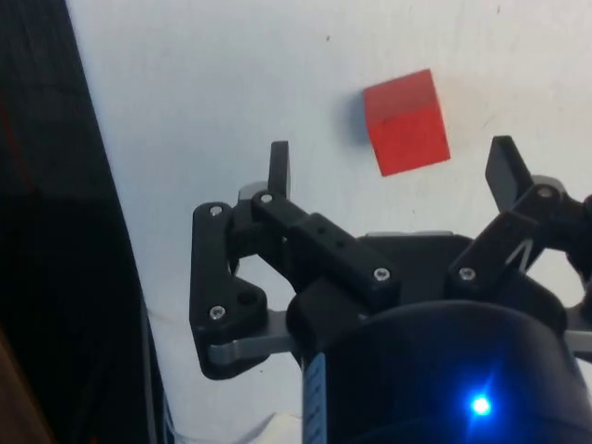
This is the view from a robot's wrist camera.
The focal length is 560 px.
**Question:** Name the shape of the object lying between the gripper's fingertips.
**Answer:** Cube

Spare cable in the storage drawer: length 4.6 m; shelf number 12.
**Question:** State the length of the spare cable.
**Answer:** 4.6 m

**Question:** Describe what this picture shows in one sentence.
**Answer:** A black robotic gripper with a glowing blue light is open above a white surface, with a red block lying near its fingers.

**Question:** Depth to the red block @ x=406, y=122, please. In mm, please. Digits only.
**Answer:** 381

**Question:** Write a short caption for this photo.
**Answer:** Robot gripper approaching a red block

**Question:** distance between the red block @ x=406, y=122 and the surface at x=85, y=34, in mm? Digits only.
**Answer:** 237

